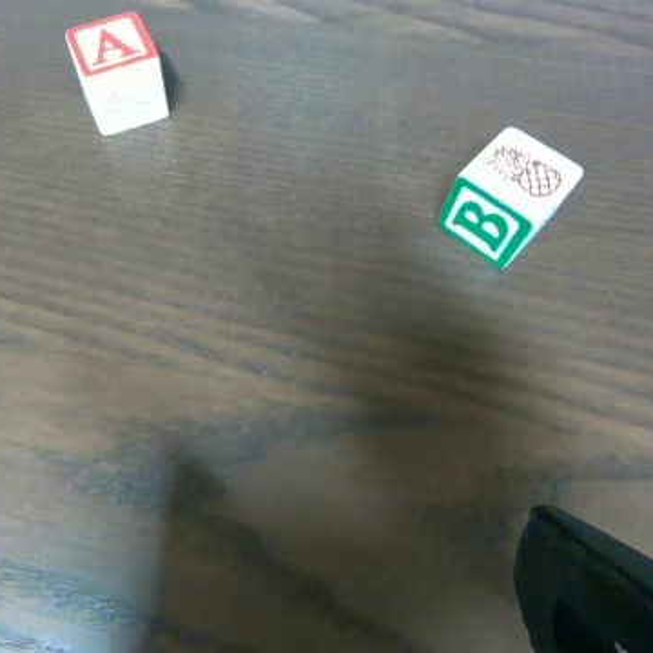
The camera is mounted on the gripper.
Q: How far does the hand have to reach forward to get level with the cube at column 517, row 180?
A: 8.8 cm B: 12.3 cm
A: B: 12.3 cm
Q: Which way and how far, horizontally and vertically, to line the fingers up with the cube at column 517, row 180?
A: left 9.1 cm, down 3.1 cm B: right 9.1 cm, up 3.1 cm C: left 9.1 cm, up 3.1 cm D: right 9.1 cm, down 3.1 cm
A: B: right 9.1 cm, up 3.1 cm
